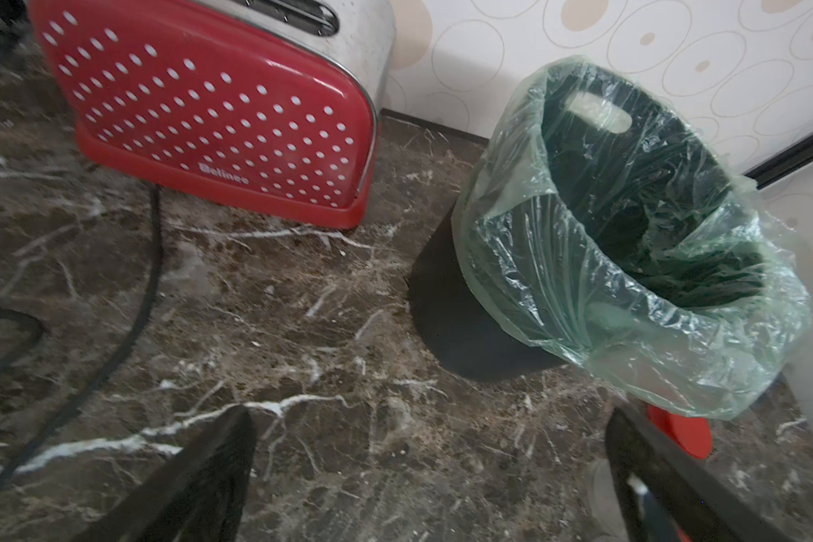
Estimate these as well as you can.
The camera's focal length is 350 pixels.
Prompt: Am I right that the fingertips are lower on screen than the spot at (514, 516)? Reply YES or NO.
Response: NO.

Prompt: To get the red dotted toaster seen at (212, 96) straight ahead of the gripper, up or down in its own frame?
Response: Up.

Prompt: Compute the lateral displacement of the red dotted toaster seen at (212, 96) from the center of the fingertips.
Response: 16 centimetres left.

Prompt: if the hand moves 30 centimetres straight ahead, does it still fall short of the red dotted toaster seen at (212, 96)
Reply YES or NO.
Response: NO.

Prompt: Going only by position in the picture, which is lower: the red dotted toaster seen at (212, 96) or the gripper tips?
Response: The gripper tips.

